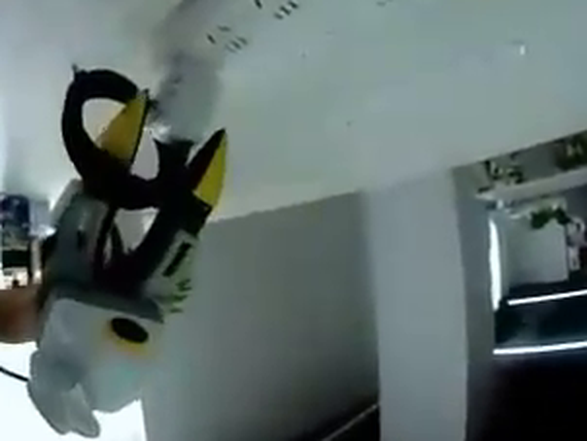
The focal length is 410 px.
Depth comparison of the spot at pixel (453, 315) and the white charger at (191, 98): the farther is the spot at pixel (453, 315).
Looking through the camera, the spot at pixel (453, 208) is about 8.9 ft away.
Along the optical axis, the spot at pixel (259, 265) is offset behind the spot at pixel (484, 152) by 7.5 ft.
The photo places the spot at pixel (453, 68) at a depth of 1.3 ft.
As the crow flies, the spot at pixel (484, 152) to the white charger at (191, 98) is 2.4 ft.
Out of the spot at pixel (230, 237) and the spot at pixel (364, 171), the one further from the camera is the spot at pixel (230, 237).
